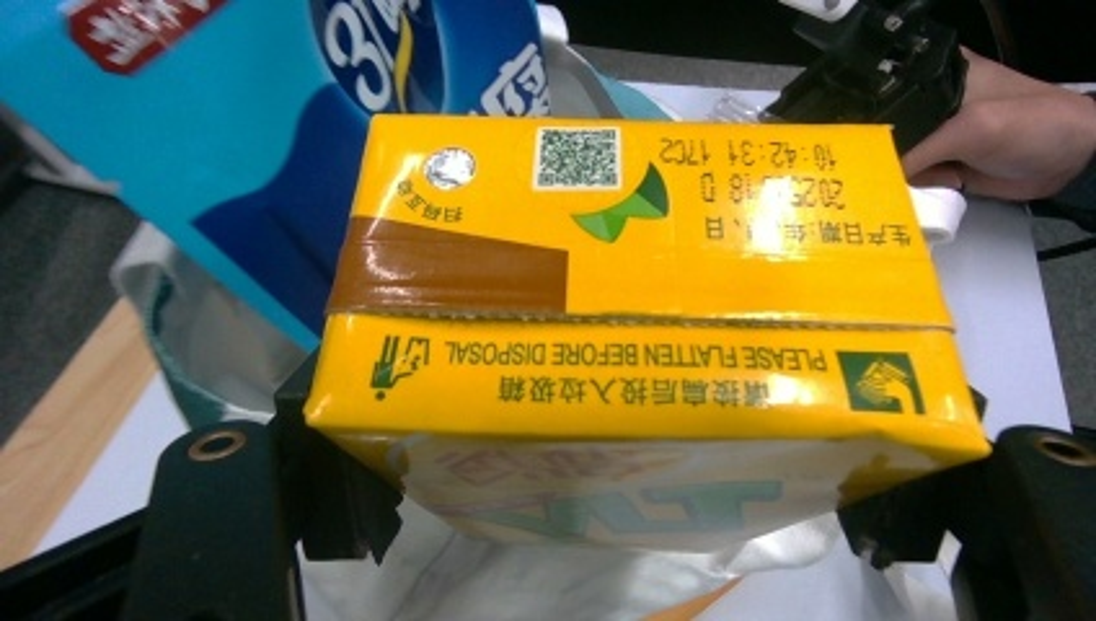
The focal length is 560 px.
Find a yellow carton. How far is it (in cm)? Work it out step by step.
Position in the image: (642, 366)
Edge pixels: (326, 327), (951, 343)
Size in pixels = sqrt((951 - 326)**2 + (343 - 327)**2) = 625 px
True size ~ 7.3 cm
Distance from the camera = focal length * true size / size in pixels = 560 * 7.3 / 625 = 6.5 cm
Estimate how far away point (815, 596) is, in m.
0.245
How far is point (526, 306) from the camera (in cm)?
6.7
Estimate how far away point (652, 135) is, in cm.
7.8
